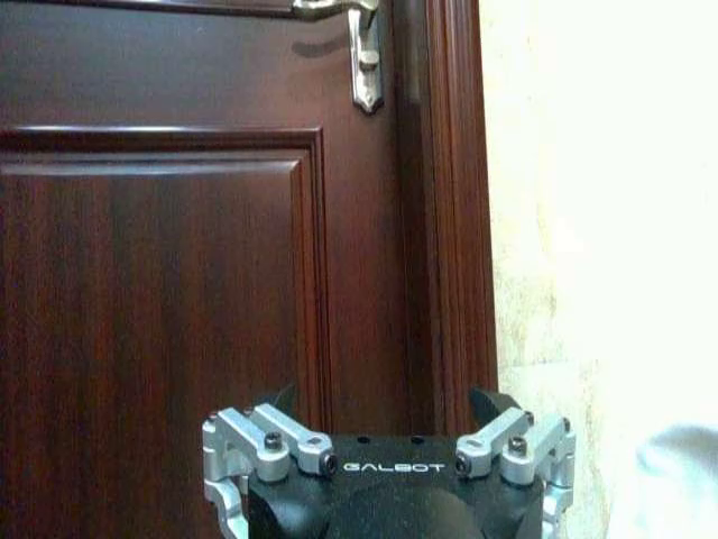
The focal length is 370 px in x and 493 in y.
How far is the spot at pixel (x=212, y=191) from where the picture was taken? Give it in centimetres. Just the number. 49.2
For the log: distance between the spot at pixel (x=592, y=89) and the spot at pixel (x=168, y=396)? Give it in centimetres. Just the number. 64.2
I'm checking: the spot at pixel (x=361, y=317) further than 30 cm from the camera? yes
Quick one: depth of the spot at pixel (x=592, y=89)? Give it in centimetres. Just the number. 48.8
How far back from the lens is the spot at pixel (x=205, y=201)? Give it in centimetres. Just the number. 49.0
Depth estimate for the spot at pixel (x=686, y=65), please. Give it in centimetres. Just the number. 51.6
